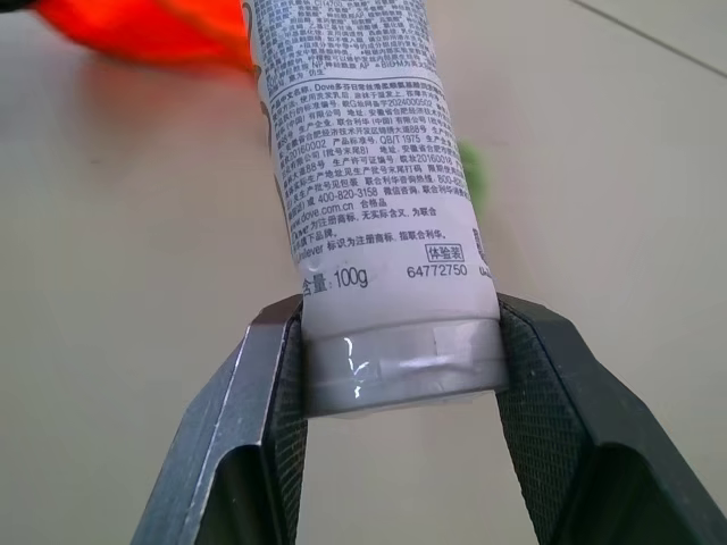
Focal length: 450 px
less depth (pixel (163, 493) vs pixel (443, 164)): Pixel (163, 493)
lens-to-pixel (411, 325) distance: 7.5 cm
depth reading for pixel (666, 450): 5.6 cm
